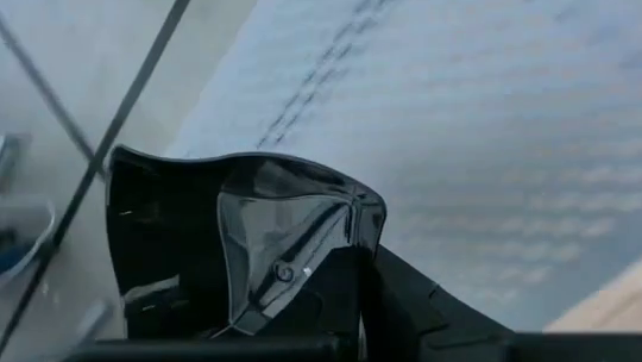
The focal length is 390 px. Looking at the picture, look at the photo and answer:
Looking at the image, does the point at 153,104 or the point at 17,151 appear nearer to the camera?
the point at 153,104

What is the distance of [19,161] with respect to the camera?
202.8 cm

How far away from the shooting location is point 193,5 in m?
1.451

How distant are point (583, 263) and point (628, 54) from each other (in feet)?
0.504

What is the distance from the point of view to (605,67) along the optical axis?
0.904 ft

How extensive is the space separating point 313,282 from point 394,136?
28.6 centimetres

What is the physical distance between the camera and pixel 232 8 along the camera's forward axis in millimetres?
1373

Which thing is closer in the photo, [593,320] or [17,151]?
[593,320]

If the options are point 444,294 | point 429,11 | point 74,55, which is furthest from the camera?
point 74,55

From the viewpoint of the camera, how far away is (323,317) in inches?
2.47

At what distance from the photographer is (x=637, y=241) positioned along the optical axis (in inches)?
10.87

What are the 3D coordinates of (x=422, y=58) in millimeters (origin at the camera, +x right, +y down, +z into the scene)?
(87, -104, 332)

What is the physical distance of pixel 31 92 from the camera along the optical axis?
1.929m

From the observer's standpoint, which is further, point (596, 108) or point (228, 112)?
point (228, 112)

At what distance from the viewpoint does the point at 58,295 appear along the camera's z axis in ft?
6.389

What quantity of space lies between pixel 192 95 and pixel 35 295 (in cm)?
153.6

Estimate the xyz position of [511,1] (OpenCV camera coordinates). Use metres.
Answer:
(0.147, -0.138, 0.298)

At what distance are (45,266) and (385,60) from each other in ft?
7.531

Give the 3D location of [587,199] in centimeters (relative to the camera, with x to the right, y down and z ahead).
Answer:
(20.0, 1.4, 28.7)

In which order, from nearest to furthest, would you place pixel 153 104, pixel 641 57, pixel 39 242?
pixel 641 57 < pixel 153 104 < pixel 39 242

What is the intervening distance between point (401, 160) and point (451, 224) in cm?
7.0

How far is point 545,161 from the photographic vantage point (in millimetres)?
297

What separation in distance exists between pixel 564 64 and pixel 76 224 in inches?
81.94
